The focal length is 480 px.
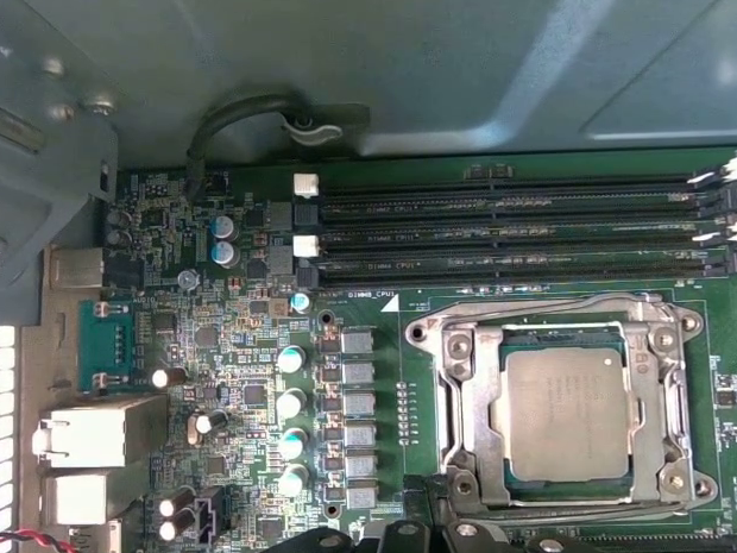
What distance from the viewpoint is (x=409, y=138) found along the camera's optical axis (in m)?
0.17

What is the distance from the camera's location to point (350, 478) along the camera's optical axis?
158mm

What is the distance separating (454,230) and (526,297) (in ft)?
0.11

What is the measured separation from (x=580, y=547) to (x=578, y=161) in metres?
0.13

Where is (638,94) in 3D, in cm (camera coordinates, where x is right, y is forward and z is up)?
(7.6, 13.3, 5.1)

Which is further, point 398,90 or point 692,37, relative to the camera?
point 398,90

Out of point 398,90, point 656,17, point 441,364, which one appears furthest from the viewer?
point 441,364

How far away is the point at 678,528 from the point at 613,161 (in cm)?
12.7

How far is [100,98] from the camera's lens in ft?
0.39

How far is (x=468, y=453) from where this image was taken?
0.16 meters

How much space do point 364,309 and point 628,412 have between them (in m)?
0.09

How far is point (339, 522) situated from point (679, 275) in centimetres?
14.5

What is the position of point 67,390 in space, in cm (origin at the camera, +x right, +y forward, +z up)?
(-9.7, 15.0, -3.7)

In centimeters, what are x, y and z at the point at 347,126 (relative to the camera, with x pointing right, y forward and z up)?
(-0.7, 15.5, 4.9)

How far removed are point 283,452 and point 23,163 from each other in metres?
0.11

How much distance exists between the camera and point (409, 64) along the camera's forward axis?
0.12 meters

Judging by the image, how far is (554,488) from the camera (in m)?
0.15

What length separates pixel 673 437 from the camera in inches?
6.08

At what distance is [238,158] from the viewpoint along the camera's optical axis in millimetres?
169

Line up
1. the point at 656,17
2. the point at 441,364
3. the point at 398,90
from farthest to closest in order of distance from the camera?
the point at 441,364 > the point at 398,90 > the point at 656,17

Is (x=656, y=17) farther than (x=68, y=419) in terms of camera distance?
No

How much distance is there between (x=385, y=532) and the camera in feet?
0.31
